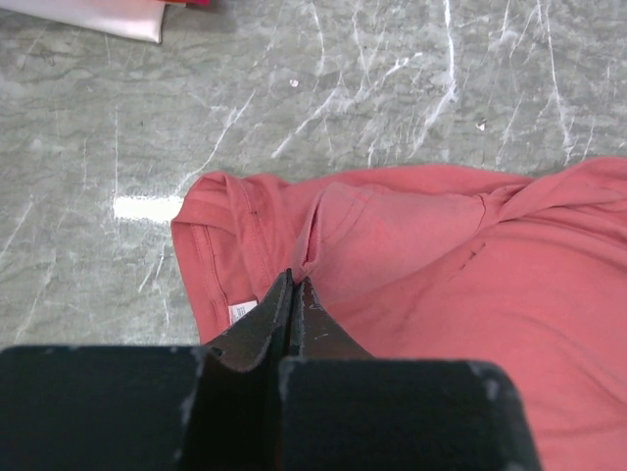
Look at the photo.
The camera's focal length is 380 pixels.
estimated depth of the point at (285, 81)	0.323 m
range to the point at (98, 200)	0.293 m
Distance (the point at (98, 200), the pink cloth at pixel (441, 254))	0.279 m
the point at (583, 68) z-depth	0.378 m
line length the point at (285, 81) to the point at (84, 104)	0.159 m
the pink cloth at pixel (441, 254) distance to camera	0.323 m
the point at (257, 287) distance to camera	0.287 m
distance between the point at (66, 22) and the point at (583, 68)	0.466 m
